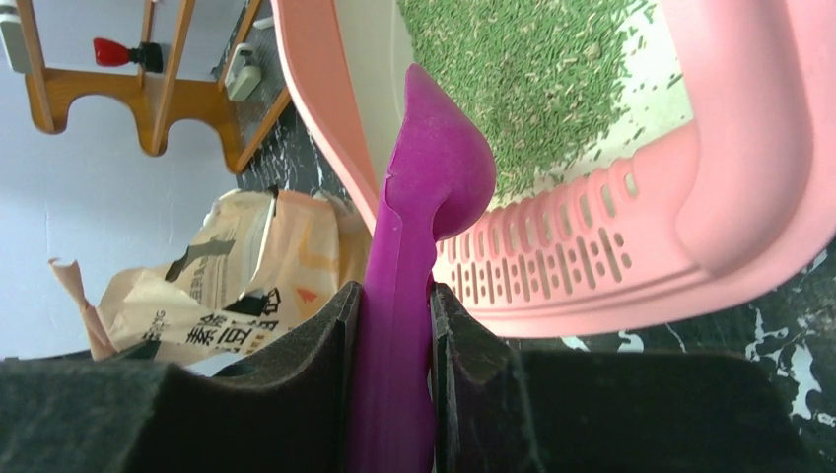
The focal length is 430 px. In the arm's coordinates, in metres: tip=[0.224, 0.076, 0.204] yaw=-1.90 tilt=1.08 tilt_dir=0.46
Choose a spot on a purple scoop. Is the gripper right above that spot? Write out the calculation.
Purple scoop: pixel (439, 168)
Going straight down, the gripper lands at: (567, 250)
Gap right in the image ≈ -0.013 m
Gap up in the image ≈ 0.041 m
Image right, in the arm's axes = (cos(yaw), sin(yaw)) = (cos(-1.90), sin(-1.90)) = (-0.323, -0.946)
Image up, in the arm's axes = (-sin(yaw), cos(yaw)) = (0.946, -0.323)
Move = gap right × image right + gap up × image up = -0.013 × (-0.323, -0.946) + 0.041 × (0.946, -0.323) = (0.043, -0.001) m
Target = tip + move = (0.224, 0.076) + (0.043, -0.001) = (0.267, 0.075) m
Length of the move = √(0.043² + (-0.001)²) = 0.043 m
Lined up (within 0.02 m)? 0.043 ≥ 0.02, so no
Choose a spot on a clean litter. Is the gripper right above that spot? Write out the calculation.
Clean litter: pixel (522, 59)
Going straight down, the gripper lands at: (567, 250)
Gap right in the image ≈ -0.095 m
Gap up in the image ≈ 0.113 m
Image right, in the arm's axes = (cos(yaw), sin(yaw)) = (cos(-1.90), sin(-1.90)) = (-0.323, -0.946)
Image up, in the arm's axes = (-sin(yaw), cos(yaw)) = (0.946, -0.323)
Move = gap right × image right + gap up × image up = -0.095 × (-0.323, -0.946) + 0.113 × (0.946, -0.323) = (0.138, 0.053) m
Target = tip + move = (0.224, 0.076) + (0.138, 0.053) = (0.362, 0.129) m
Length of the move = √(0.138² + 0.053²) = 0.148 m
Lined up (within 0.02 m)? 0.148 ≥ 0.02, so no
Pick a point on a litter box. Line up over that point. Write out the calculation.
Litter box: pixel (759, 99)
Going straight down, the gripper lands at: (567, 250)
Gap right in the image ≈ 0.073 m
Gap up in the image ≈ 0.064 m
Image right, in the arm's axes = (cos(yaw), sin(yaw)) = (cos(-1.90), sin(-1.90)) = (-0.323, -0.946)
Image up, in the arm's axes = (-sin(yaw), cos(yaw)) = (0.946, -0.323)
Move = gap right × image right + gap up × image up = 0.073 × (-0.323, -0.946) + 0.064 × (0.946, -0.323) = (0.037, -0.090) m
Target = tip + move = (0.224, 0.076) + (0.037, -0.090) = (0.261, -0.014) m
Length of the move = √(0.037² + (-0.090)²) = 0.097 m
Already lined up (within 0.02 m)? 0.097 ≥ 0.02, so no
